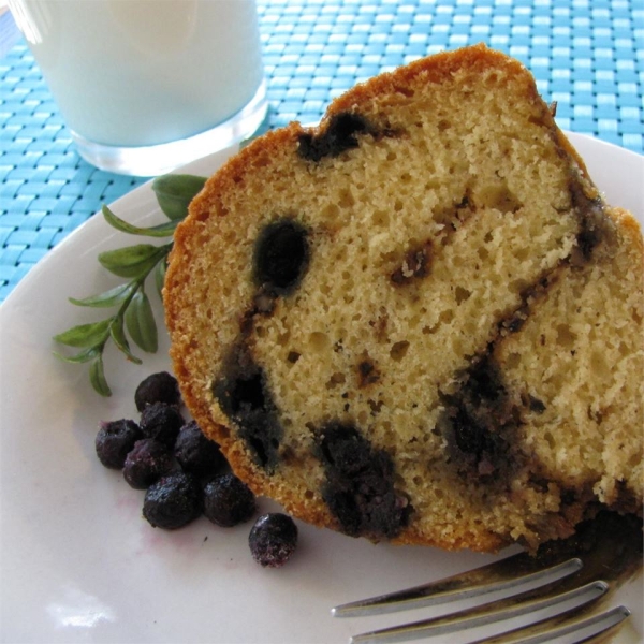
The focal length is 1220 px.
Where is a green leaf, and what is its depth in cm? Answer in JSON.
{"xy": [137, 230], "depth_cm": 25.8}
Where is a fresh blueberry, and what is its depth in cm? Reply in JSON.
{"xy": [173, 501], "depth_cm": 22.9}
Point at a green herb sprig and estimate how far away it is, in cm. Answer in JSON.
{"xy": [133, 288], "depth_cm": 25.8}
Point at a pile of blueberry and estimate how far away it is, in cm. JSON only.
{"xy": [186, 472], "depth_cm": 23.9}
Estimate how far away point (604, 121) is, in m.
0.316
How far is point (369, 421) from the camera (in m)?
0.222
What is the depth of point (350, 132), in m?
0.221
